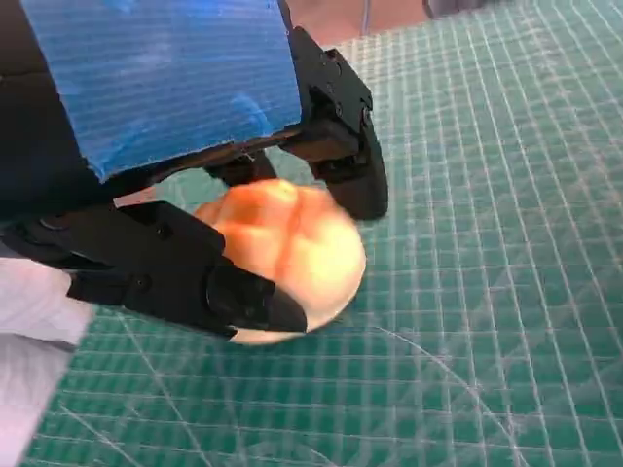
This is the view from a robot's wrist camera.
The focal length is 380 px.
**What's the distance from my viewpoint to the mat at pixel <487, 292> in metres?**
0.156

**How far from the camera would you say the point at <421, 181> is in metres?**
0.206

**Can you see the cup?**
No

